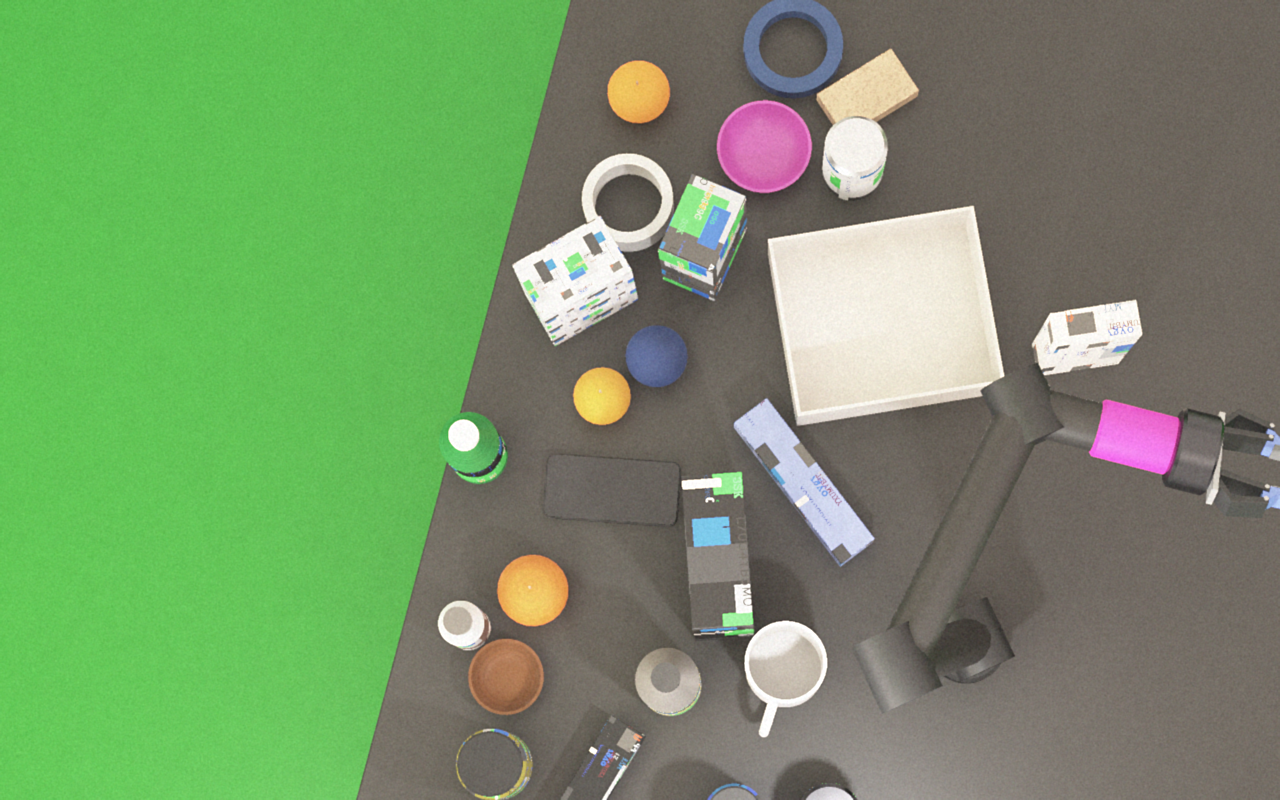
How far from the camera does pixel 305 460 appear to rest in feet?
12.24

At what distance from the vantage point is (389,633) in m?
3.69

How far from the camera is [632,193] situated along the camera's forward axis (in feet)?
9.67

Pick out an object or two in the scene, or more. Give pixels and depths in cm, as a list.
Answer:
- bottle (464, 625): 276.9 cm

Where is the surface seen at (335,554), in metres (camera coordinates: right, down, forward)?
(-0.422, 0.214, 3.708)

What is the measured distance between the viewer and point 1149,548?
9.401ft

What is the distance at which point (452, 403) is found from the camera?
3.73 meters

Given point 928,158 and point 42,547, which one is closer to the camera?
point 928,158

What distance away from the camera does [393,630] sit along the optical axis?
3.69 metres

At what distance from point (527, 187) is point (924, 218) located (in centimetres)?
44.0

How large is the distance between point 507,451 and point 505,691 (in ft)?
0.85

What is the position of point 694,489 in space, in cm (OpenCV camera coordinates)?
(5.5, 9.0, 269.8)

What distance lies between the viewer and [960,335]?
9.533 feet

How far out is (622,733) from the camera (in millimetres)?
2821

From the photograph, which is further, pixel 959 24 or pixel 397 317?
pixel 397 317

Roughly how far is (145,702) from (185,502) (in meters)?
0.28

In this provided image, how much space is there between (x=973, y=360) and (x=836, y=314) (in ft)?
0.51

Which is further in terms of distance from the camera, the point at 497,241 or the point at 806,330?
the point at 497,241
